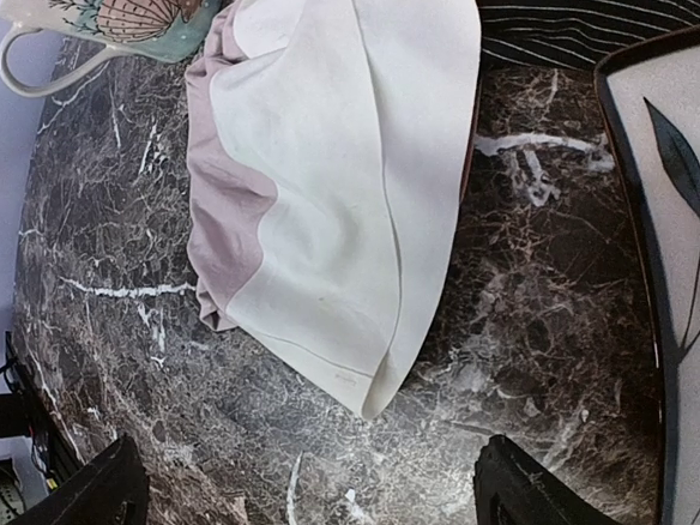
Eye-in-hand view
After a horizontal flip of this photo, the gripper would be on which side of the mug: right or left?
left
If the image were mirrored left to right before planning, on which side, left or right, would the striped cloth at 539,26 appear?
left
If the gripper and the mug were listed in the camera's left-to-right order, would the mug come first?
yes
